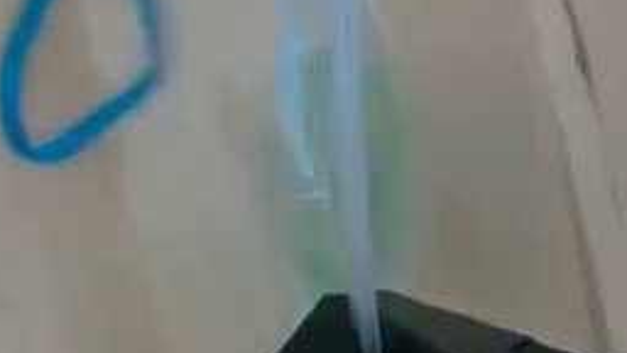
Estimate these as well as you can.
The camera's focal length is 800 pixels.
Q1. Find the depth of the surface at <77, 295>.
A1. approximately 242 mm

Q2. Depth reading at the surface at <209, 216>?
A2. approximately 241 mm

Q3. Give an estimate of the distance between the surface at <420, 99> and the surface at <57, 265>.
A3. approximately 122 mm

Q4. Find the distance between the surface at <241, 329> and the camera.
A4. approximately 240 mm

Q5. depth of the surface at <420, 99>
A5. approximately 239 mm

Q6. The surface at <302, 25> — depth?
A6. approximately 241 mm

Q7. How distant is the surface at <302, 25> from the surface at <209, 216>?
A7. approximately 64 mm

